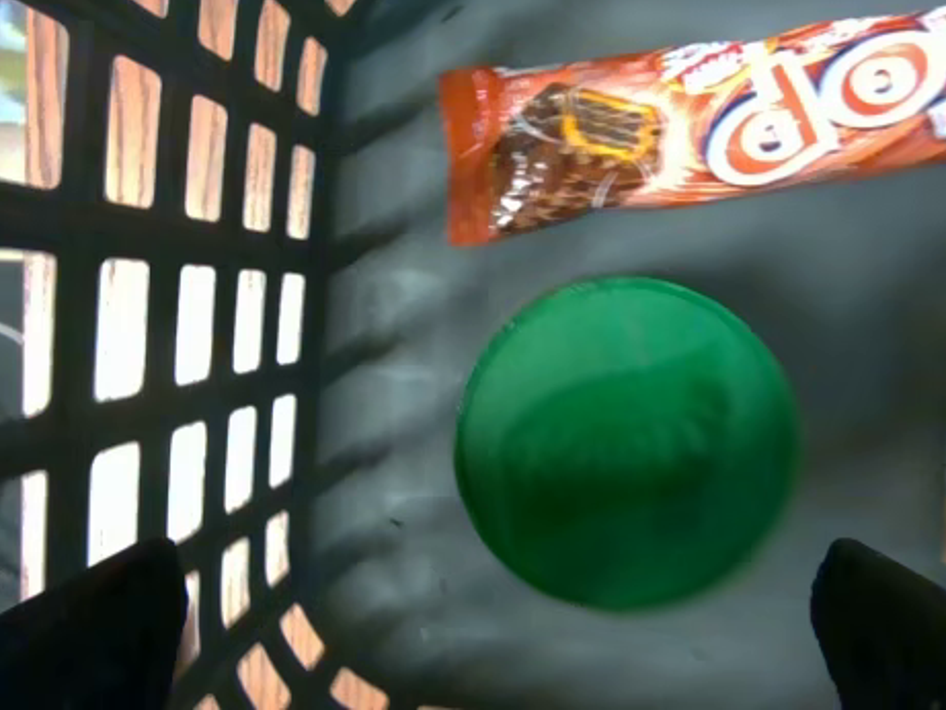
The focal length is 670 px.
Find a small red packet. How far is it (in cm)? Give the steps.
Position in the image: (696, 124)
Endpoints: (760, 42), (783, 185)
Size in pixels = sqrt((783 - 760)^2 + (185 - 42)^2) = 145 px
Actual size ≈ 4.1 cm
Depth = focal length * actual size / size in pixels = 670 * 4.1 / 145 = 18.9 cm
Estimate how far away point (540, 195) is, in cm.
19.7
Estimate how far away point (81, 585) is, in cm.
7.7
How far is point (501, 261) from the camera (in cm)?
21.1
